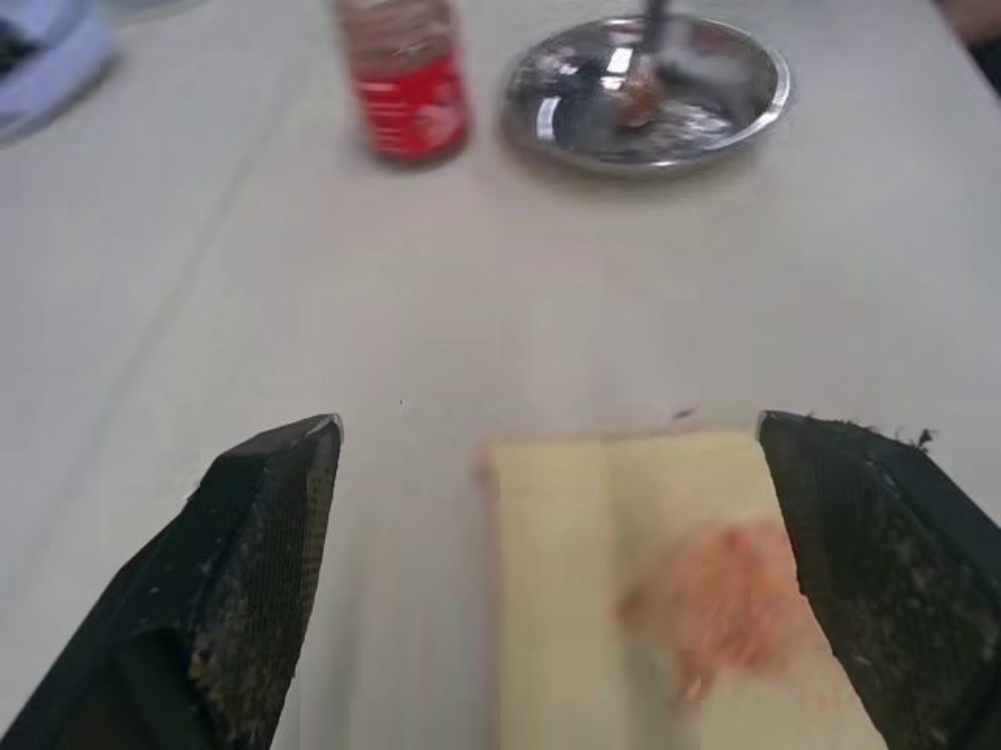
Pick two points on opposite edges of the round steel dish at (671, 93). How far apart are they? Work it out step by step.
Physical size ≈ 14.1 cm
Edges: (503, 101), (789, 89)
Apparent size = √((789 − 503)² + (101 − 89)²) = 286 px
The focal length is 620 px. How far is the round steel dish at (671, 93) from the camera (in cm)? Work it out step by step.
Distance from the camera = focal length × physical size ÷ apparent size = 620 × 14.1 ÷ 286 = 30.6 cm
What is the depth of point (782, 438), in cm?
9.5
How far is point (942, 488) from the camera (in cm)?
6.8
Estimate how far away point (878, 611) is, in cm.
7.1
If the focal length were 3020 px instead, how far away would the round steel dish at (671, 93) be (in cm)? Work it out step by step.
Distance from the camera = focal length × physical size ÷ apparent size = 3020 × 14.1 ÷ 286 = 148.9 cm
